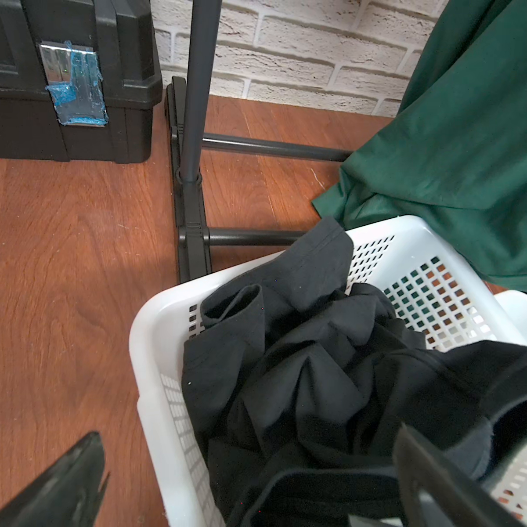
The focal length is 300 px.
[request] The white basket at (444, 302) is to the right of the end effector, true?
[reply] yes
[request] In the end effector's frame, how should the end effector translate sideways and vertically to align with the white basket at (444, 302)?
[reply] 22.2 cm right, then 9.5 cm down
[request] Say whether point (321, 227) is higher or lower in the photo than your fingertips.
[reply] higher
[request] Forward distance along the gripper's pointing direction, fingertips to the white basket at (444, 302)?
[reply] ~22.6 cm
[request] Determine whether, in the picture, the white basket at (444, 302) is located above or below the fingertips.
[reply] above
